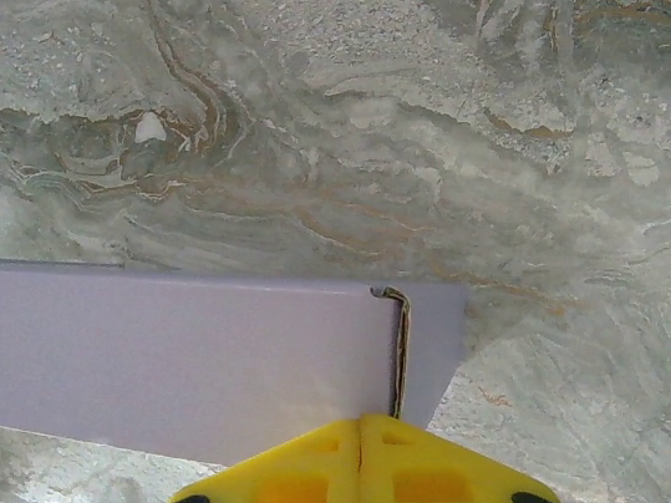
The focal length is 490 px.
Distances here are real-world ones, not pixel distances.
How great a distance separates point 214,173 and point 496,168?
14.9 centimetres

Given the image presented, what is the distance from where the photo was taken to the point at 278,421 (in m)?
0.100

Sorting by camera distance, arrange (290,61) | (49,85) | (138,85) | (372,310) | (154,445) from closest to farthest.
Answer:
1. (372,310)
2. (154,445)
3. (290,61)
4. (138,85)
5. (49,85)

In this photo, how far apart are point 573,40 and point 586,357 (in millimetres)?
142

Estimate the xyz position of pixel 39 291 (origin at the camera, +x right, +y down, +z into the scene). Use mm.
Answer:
(-71, 10, 119)

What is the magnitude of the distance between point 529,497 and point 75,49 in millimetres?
347

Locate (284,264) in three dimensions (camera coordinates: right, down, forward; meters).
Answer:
(-0.027, 0.007, 0.257)

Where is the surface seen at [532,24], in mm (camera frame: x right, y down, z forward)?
(90, -104, 219)

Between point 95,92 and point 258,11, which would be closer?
point 258,11

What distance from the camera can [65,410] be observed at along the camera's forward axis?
11.9 centimetres

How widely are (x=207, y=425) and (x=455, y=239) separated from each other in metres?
0.154

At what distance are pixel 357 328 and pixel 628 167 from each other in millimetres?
172

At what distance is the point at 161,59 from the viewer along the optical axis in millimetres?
286

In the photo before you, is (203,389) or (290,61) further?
(290,61)

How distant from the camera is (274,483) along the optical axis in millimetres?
71

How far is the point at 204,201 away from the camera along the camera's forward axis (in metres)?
0.274

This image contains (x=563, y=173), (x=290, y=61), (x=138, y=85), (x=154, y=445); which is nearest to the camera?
(x=154, y=445)

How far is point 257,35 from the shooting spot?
0.872 ft

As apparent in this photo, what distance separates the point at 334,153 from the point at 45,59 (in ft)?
0.683

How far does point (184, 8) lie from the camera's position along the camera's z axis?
0.282 m

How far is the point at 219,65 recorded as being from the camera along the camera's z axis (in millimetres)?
273

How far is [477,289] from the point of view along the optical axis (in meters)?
0.224

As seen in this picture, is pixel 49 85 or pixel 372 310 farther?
pixel 49 85
